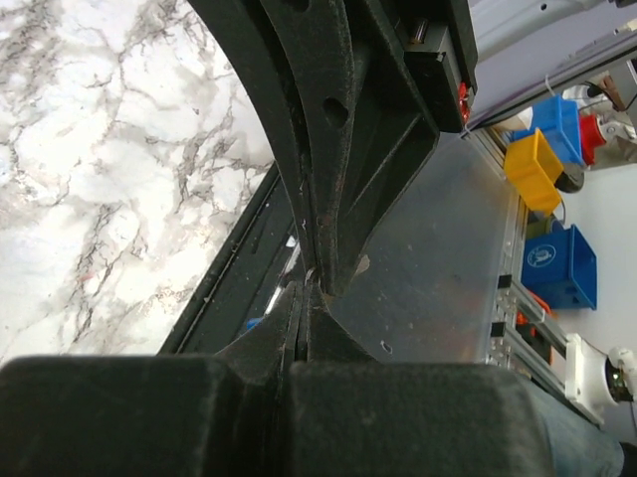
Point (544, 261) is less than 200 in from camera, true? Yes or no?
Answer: Yes.
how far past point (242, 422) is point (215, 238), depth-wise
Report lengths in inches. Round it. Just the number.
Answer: 15
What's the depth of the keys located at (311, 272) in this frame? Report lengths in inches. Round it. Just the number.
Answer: 6
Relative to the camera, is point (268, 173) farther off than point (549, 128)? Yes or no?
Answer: No.
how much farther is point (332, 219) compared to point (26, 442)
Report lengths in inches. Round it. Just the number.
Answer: 4
